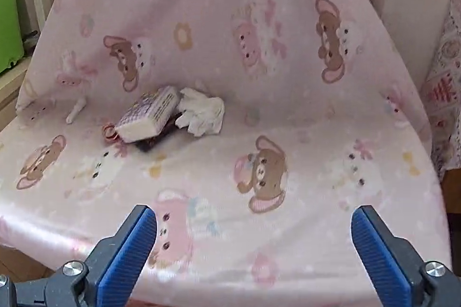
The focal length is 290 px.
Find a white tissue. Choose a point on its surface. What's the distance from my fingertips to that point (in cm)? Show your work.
Where the fingertips would meet: at (257, 210), depth ≈ 12.9 cm
White tissue: at (202, 112), depth ≈ 32.6 cm
Forward = object depth − fingertip depth = 32.6 − 12.9 = 19.7 cm
Right of the fingertips ≈ -5.9 cm
Down from the fingertips ≈ -5.6 cm
Straight-line distance = √(forward² + right² + down²) = √(19.7² + (-5.9)² + (-5.6)²) = 21.3 cm
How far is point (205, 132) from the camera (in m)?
0.33
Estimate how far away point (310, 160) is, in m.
0.29
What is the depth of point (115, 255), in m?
0.08
